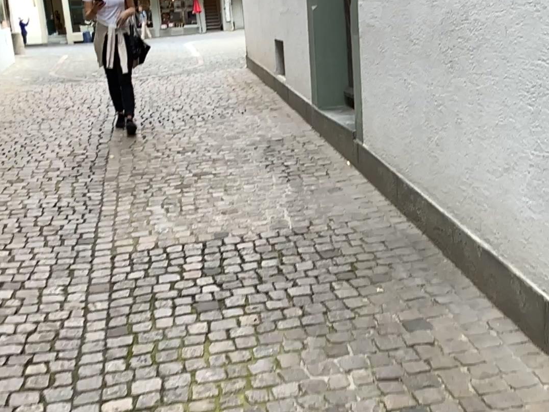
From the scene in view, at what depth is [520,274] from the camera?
291cm

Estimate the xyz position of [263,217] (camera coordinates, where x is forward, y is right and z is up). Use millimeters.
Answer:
(4579, -61, -62)

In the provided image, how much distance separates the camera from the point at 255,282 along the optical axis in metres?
3.66

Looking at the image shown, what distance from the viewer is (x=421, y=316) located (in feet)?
10.3

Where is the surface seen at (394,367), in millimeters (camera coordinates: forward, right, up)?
(2773, 408, -549)

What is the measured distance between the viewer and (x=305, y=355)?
293 cm

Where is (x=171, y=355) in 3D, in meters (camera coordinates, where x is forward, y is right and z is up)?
(3.04, -0.38, -0.56)

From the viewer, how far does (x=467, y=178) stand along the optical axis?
11.1ft

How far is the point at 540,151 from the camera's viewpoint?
8.83ft

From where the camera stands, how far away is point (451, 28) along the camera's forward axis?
3408mm

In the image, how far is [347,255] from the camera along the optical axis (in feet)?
12.7

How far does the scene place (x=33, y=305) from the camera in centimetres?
361
